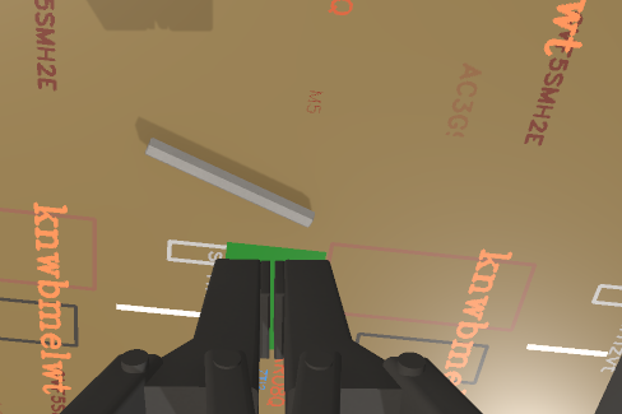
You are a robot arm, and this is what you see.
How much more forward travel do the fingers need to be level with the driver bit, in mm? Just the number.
35
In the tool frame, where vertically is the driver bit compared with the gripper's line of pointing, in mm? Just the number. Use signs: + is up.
11
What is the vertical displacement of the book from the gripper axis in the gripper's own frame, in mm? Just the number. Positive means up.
36
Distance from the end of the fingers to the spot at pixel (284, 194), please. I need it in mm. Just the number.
40
